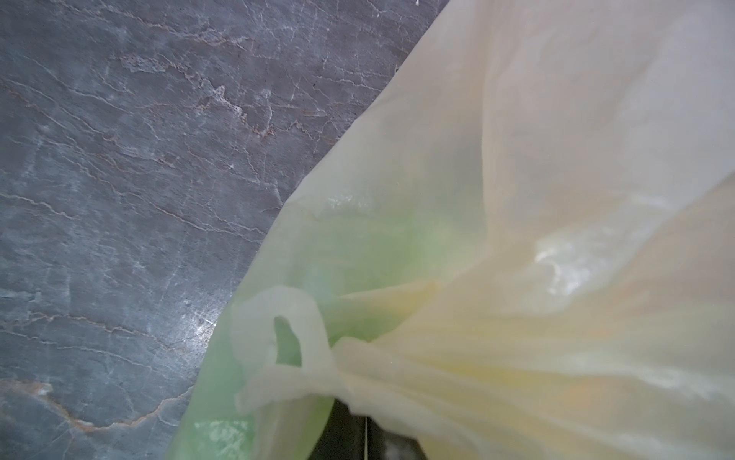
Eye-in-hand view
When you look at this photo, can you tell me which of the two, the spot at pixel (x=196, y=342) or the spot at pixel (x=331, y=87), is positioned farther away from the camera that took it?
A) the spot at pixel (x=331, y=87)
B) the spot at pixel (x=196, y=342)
A
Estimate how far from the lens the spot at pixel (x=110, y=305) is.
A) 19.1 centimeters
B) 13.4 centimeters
B
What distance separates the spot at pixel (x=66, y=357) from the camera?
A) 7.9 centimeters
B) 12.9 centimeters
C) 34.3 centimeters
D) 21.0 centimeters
B
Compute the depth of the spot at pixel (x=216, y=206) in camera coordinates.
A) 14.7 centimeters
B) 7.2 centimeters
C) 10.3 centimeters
A
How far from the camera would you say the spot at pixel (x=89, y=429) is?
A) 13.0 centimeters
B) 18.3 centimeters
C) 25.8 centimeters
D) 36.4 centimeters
A
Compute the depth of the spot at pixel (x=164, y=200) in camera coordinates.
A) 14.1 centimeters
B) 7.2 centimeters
A
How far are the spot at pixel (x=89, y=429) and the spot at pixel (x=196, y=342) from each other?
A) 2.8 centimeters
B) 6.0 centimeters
B
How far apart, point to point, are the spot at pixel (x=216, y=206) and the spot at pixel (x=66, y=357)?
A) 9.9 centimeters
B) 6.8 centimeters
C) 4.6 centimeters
A
